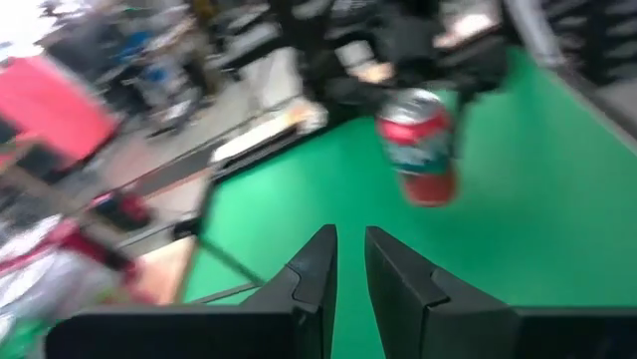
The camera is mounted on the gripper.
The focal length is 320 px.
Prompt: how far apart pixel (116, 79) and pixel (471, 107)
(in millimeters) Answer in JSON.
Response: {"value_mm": 4189}

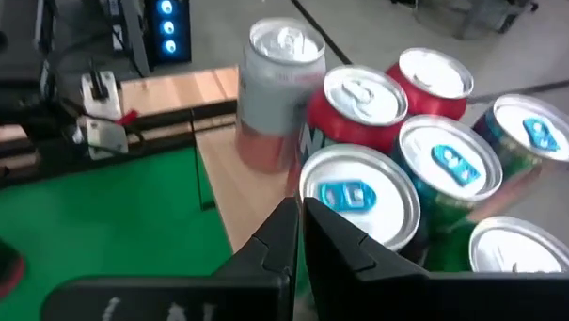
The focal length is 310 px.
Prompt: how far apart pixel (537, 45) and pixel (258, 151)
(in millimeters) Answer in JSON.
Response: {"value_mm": 3573}

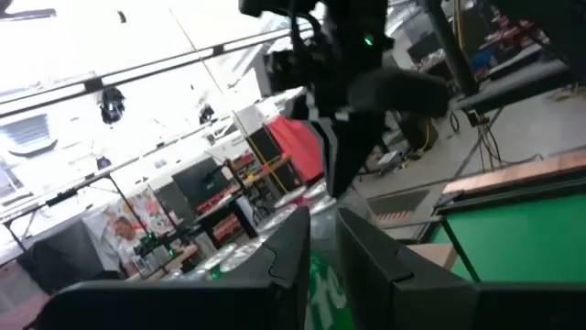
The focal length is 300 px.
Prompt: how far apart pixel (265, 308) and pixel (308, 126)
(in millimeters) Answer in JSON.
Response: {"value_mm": 262}

